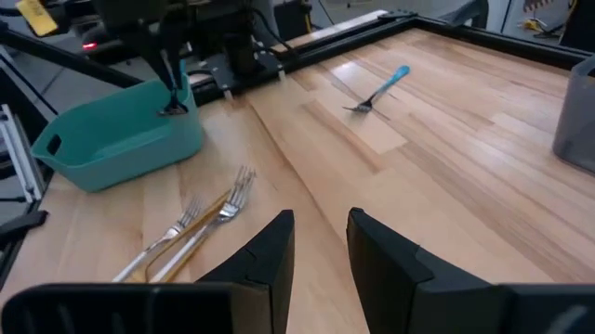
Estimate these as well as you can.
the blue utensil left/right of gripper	right
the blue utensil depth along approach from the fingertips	0.33 m
